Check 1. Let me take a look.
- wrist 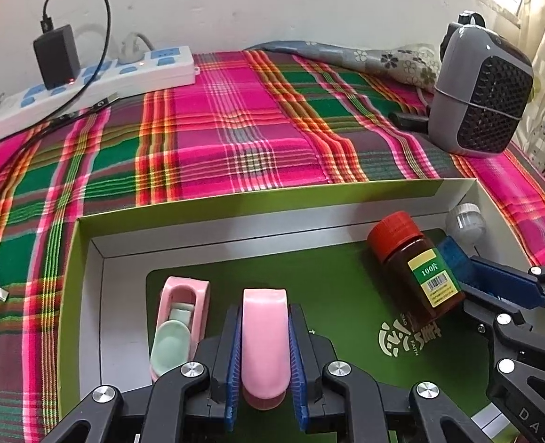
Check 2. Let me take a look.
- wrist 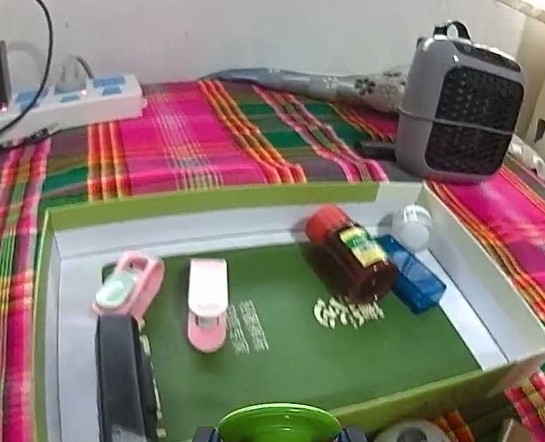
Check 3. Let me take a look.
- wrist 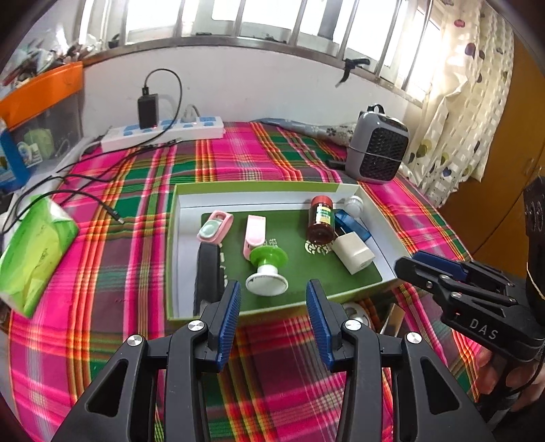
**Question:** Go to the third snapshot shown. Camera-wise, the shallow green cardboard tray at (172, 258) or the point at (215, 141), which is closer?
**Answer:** The shallow green cardboard tray at (172, 258).

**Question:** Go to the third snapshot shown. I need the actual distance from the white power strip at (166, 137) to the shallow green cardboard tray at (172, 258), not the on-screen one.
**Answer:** 289 mm.

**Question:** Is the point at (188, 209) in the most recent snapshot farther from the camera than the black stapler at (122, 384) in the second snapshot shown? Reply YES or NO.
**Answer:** YES.

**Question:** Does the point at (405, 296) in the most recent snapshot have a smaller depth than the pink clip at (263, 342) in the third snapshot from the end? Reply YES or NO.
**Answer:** NO.

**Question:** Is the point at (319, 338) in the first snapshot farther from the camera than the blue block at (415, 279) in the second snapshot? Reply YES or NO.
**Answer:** NO.

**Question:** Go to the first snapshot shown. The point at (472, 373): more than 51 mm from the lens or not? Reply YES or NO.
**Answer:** YES.

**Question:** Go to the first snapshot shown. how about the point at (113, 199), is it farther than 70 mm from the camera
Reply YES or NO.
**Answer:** YES.

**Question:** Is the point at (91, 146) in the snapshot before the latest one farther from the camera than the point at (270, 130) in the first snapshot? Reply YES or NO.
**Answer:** YES.

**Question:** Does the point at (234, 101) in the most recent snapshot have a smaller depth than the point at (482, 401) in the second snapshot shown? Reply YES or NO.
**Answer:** NO.

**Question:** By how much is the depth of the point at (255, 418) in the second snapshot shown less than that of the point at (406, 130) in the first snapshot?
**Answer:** 161 mm.

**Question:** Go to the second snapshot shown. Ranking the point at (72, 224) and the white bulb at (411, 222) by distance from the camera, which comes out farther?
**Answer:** The white bulb at (411, 222).

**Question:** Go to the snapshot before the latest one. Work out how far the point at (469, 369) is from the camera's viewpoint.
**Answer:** 207 mm.

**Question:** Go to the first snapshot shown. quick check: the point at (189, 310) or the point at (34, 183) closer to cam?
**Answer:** The point at (189, 310).

